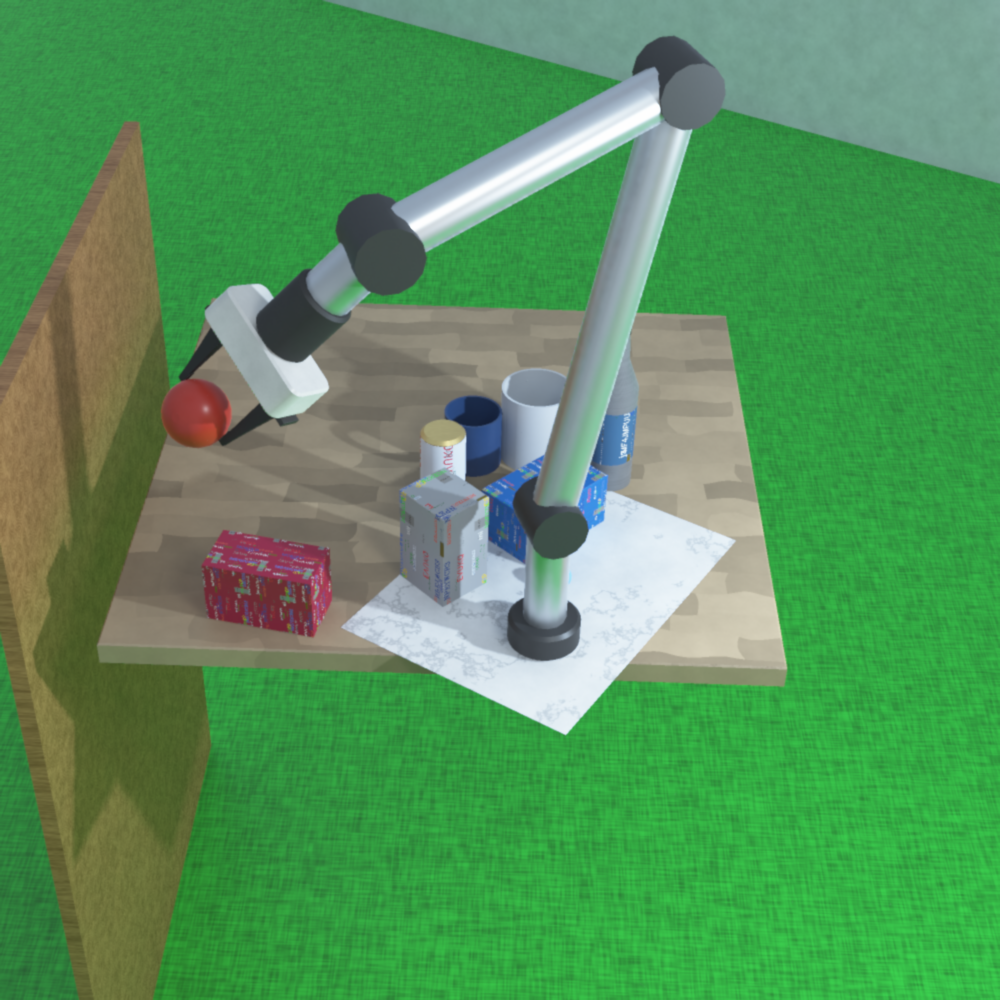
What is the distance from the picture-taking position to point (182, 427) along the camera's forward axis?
1.45 metres

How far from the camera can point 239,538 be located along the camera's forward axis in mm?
1797

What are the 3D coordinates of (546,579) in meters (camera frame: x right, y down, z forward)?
(0.049, 0.084, 1.711)

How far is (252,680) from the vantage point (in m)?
3.09

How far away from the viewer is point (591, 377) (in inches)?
61.89

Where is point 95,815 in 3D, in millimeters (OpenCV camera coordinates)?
(-531, 414, 2111)

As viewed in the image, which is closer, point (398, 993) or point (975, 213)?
point (398, 993)

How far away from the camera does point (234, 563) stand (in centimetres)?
176.2

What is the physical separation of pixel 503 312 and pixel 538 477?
2.433 ft

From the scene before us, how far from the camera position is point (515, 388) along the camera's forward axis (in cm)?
205.5

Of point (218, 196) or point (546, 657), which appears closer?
point (546, 657)

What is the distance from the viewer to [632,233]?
1489 mm

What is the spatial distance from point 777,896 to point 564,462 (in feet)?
4.43

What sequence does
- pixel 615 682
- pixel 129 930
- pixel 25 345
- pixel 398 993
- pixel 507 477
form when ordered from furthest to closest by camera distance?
pixel 615 682 → pixel 398 993 → pixel 129 930 → pixel 507 477 → pixel 25 345

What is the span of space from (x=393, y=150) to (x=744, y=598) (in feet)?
11.21

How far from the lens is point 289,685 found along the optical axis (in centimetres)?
308.3

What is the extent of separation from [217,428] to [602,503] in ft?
2.04

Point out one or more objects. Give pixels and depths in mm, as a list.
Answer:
- mug (479, 432): 1994 mm
